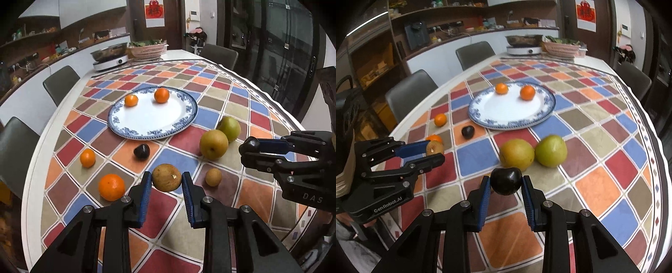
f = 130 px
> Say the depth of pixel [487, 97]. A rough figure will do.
35 centimeters
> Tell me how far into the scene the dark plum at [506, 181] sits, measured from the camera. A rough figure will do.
11 centimeters
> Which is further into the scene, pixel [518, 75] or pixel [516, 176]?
pixel [518, 75]
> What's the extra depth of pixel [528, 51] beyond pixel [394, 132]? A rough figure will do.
30 centimeters
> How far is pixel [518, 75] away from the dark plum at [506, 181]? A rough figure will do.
46 centimeters
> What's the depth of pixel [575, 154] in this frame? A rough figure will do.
20 centimeters
